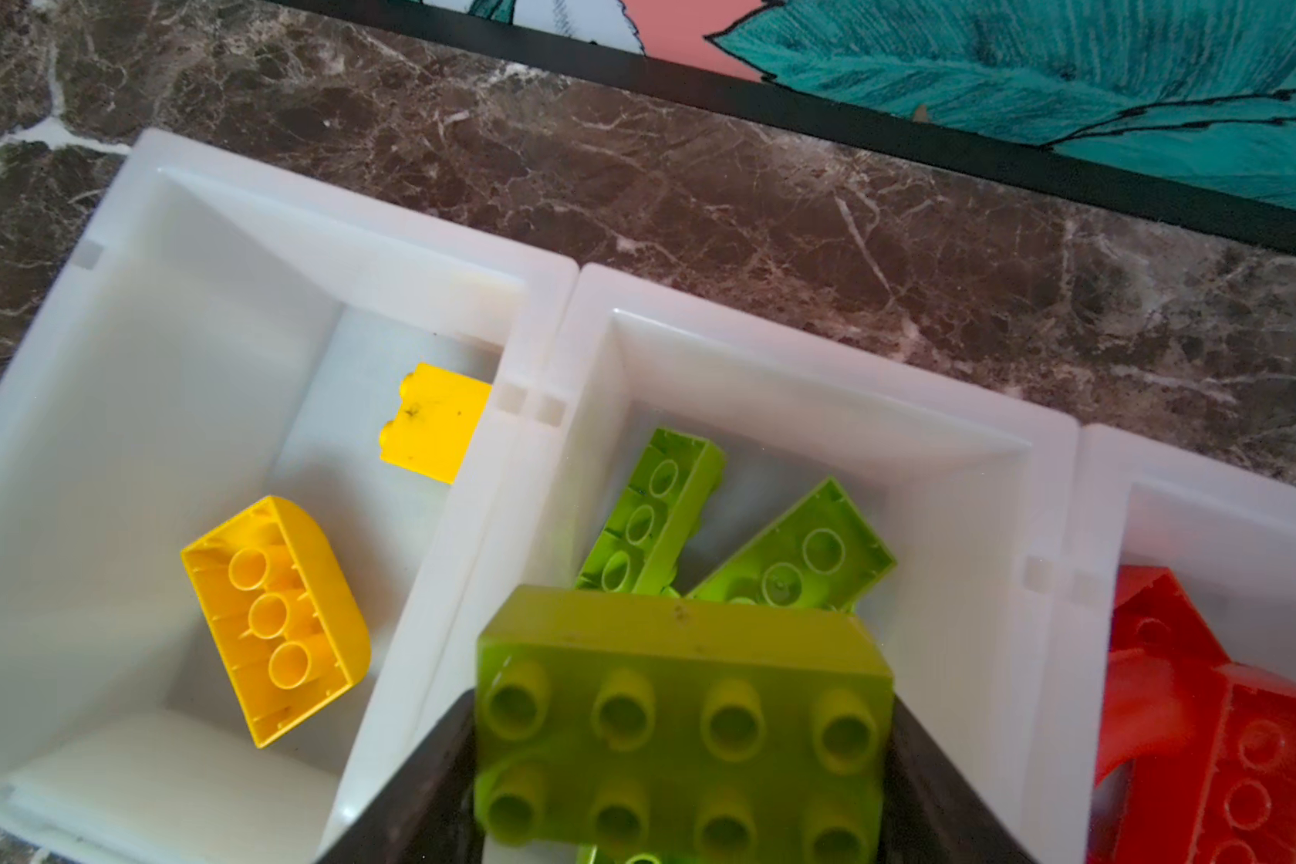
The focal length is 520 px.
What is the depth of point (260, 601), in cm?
16.0
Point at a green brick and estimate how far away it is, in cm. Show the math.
Pixel: (676, 473)
Edges: (617, 501), (689, 537)
Size in the image = sqrt((689 - 617)^2 + (537 - 501)^2) = 80 px
Physical size ≈ 2.5 cm
Depth = focal length * physical size / size in the image = 520 * 2.5 / 80 = 16.2 cm
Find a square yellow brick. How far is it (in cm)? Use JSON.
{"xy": [424, 441], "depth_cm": 16.2}
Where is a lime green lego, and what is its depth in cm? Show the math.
Pixel: (682, 727)
Edges: (476, 715), (882, 748)
Size in the image = sqrt((882 - 476)^2 + (748 - 715)^2) = 407 px
Physical size ≈ 6.0 cm
Depth = focal length * physical size / size in the image = 520 * 6.0 / 407 = 7.7 cm
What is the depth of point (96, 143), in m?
0.225
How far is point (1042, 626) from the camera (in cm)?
10.9
